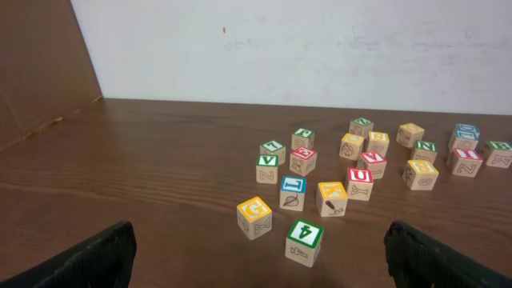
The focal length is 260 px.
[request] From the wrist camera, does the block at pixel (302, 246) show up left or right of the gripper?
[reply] Looks like right.
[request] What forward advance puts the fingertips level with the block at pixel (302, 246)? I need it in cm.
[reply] Still 11.2 cm.
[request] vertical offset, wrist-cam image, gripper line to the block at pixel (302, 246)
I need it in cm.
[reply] Target offset 12.8 cm down.
